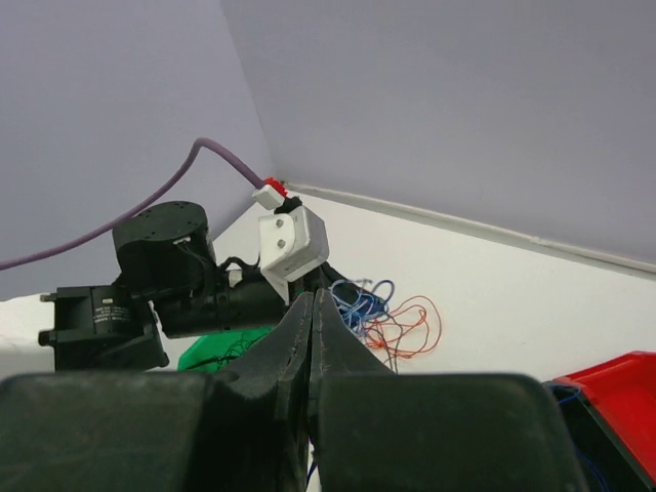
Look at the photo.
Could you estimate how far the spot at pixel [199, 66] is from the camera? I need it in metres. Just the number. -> 0.781
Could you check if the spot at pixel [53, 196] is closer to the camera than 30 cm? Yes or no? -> No.
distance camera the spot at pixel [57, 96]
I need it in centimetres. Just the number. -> 59.9
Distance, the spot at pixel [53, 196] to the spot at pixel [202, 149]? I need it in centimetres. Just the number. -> 29.7
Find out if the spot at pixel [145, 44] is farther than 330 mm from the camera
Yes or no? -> Yes.
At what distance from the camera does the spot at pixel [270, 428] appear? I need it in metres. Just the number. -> 0.049
